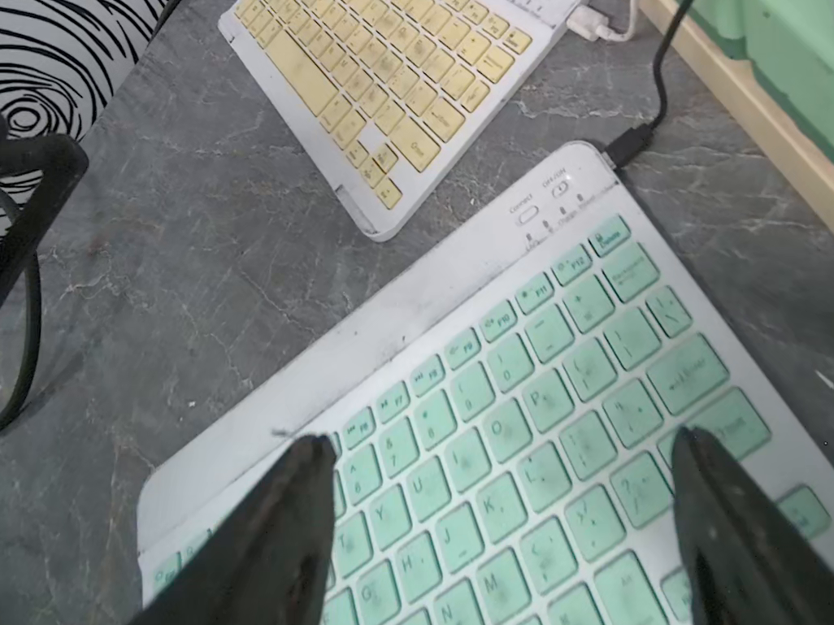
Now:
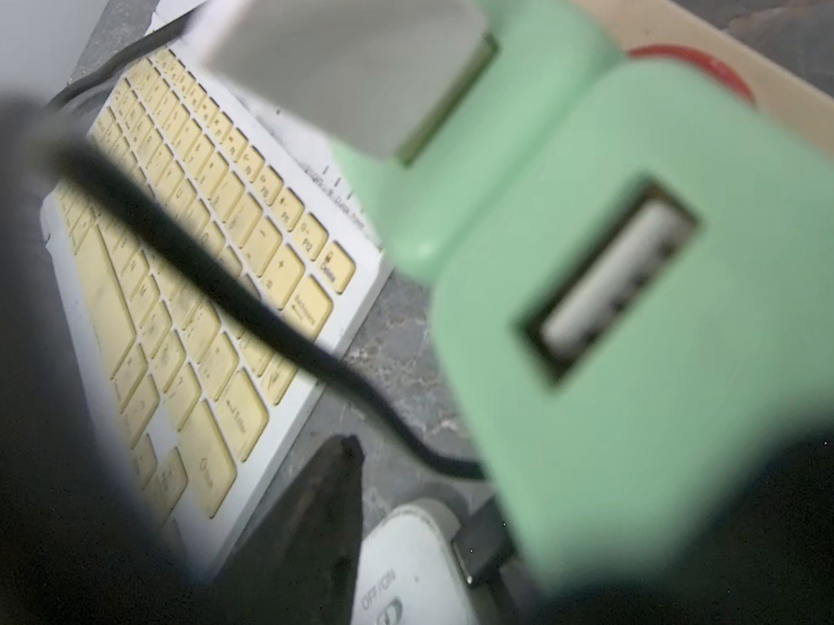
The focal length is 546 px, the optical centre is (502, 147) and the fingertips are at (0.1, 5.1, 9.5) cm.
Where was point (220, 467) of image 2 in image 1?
[428, 145]
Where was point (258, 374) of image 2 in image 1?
[455, 98]
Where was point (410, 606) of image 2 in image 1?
[575, 181]
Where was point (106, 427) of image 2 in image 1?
[315, 143]
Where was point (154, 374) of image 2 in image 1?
[360, 108]
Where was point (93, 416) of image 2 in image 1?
[299, 137]
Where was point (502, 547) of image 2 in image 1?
[633, 152]
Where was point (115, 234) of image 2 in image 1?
[307, 34]
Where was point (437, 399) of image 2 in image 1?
[586, 102]
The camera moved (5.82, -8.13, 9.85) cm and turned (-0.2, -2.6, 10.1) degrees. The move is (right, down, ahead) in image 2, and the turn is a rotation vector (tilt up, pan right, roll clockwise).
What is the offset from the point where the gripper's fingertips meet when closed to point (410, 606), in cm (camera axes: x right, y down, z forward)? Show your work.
In image 1: (575, 181)
Lens distortion: small
With the camera's turn undone = (575, 181) rotated by (0.2, 2.6, -10.1) degrees = (605, 164)
Disparity in y = 164 − 606 = -442 px
Pixels from centre = 164 − 147 = 17 px
Depth = (focal length × move down − pixels from centre × move ahead) / disparity = (546 × (-8.13) − 17 × 9.85) / (-442) = (-4438.98 − 167.45) / (-442) = -4606.43 / (-442) = 10.4 cm
Right of the camera ≈ -1.8 cm
Down from the camera ≈ 8.2 cm
Offset = (right, down, depth) − fingertips = (-1.8, 8.2, 10.4) − (0.1, 5.1, 9.5) = (-1.9, 3.1, 0.9) cm
Between the fingers? no
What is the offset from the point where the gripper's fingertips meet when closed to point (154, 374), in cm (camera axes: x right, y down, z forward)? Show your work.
In image 1: (360, 108)
Lens distortion: small, but non-square pixels can throw off triangulation
Depth by eye ≈ 19.0 cm
Right of the camera ≈ -12.1 cm
Down from the camera ≈ 7.4 cm
Offset = (right, down, depth) − fingertips = (-12.1, 7.4, 19.0) − (0.1, 5.1, 9.5) = (-12.2, 2.3, 9.5) cm
Between the fingers? no
